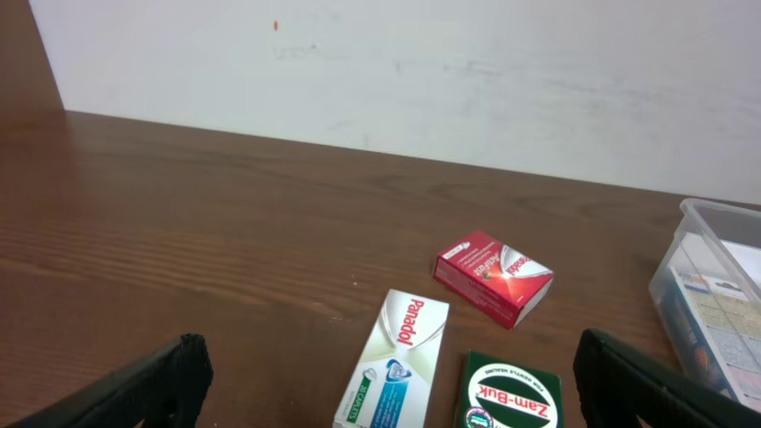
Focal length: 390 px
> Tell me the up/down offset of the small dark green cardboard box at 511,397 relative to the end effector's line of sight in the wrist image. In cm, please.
14.1 centimetres down.
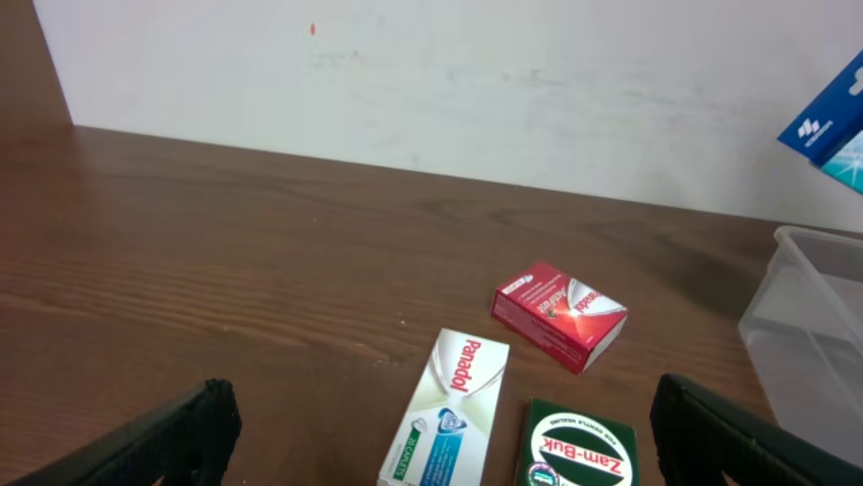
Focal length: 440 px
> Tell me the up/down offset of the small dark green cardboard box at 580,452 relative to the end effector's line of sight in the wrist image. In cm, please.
14.1 centimetres down.
